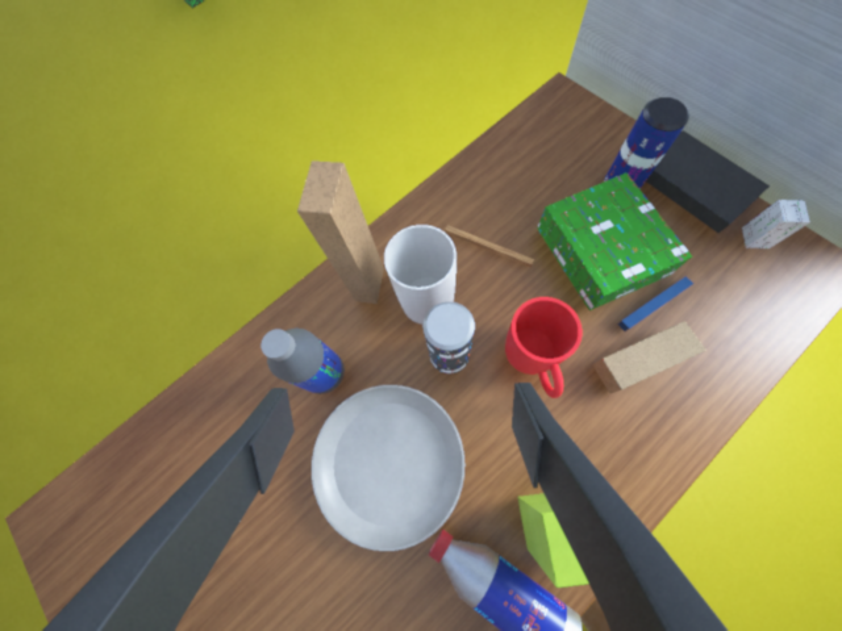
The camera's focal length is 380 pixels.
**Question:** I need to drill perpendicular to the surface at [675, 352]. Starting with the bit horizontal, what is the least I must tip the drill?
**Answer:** 90 deg

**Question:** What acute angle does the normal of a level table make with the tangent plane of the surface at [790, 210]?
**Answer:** 89 deg

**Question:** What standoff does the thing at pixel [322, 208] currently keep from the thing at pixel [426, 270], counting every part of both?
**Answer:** 3 centimeters

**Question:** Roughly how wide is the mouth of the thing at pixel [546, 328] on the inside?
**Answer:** 7 centimeters

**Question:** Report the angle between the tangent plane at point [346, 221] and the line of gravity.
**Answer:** 0 deg

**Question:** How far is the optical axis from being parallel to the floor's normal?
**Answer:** 20 deg

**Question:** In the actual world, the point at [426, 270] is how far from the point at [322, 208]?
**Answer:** 22 centimeters

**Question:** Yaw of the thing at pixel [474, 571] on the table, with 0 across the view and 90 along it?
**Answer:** 34 deg

